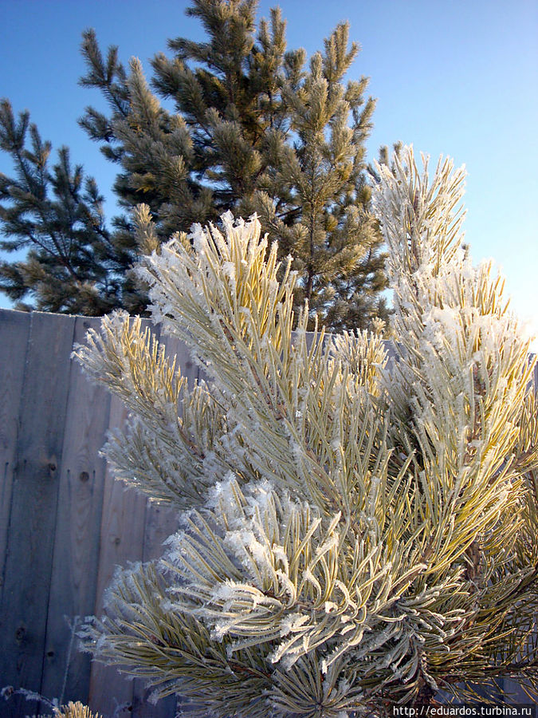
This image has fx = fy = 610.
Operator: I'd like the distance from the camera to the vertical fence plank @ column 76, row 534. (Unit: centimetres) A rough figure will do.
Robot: 191
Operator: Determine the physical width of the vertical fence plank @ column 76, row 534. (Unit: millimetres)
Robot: 129
